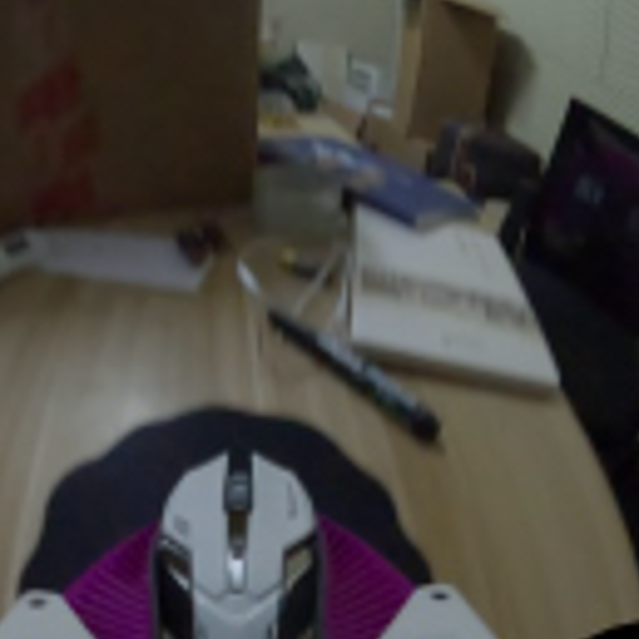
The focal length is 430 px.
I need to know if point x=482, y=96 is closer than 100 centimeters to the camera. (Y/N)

N

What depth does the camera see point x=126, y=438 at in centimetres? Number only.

22.3

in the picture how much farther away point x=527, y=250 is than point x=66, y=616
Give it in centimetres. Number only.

108.3

